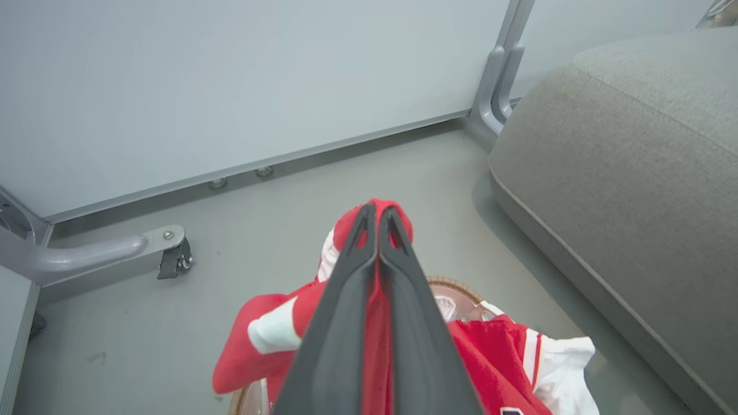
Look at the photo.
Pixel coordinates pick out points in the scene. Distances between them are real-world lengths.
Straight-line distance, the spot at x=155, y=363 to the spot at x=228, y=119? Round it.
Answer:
About 0.40 m
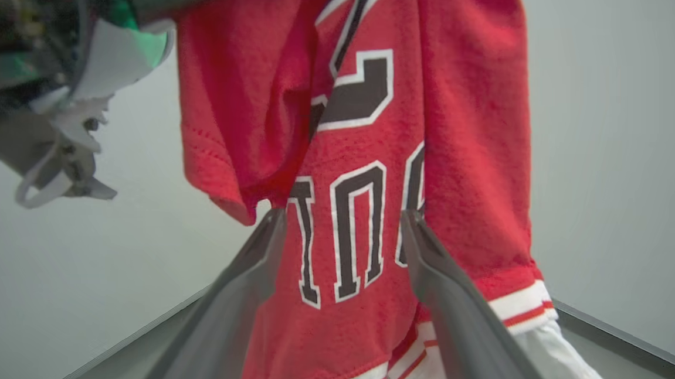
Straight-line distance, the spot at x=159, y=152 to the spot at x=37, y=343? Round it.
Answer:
About 0.35 m
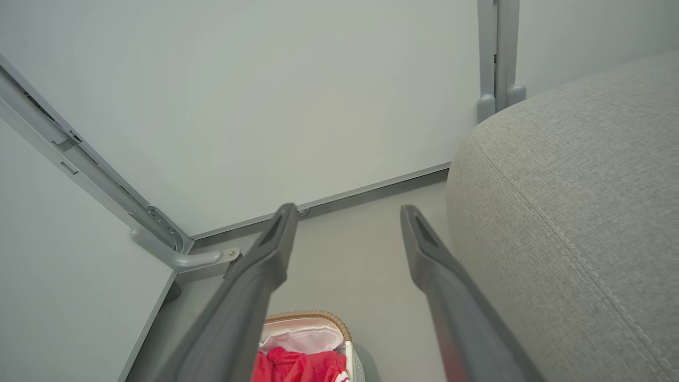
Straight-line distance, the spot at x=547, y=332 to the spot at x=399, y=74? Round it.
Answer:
About 0.52 m
